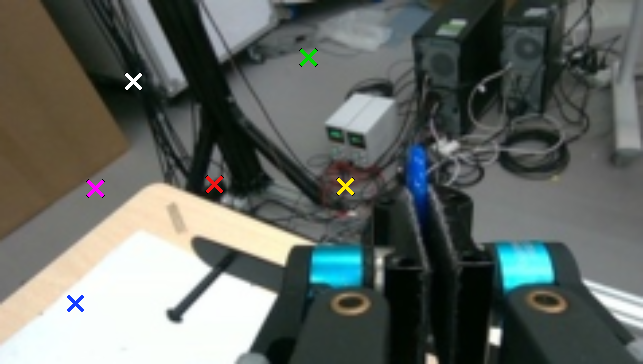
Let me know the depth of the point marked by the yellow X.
approximately 1.53m
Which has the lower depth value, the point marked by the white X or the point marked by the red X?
the point marked by the white X
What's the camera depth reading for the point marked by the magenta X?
approximately 1.91m
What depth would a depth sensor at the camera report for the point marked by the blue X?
approximately 0.52m
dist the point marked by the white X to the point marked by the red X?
approximately 0.53m
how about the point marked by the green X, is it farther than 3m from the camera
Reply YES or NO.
NO
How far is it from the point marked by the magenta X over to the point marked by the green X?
approximately 1.11m
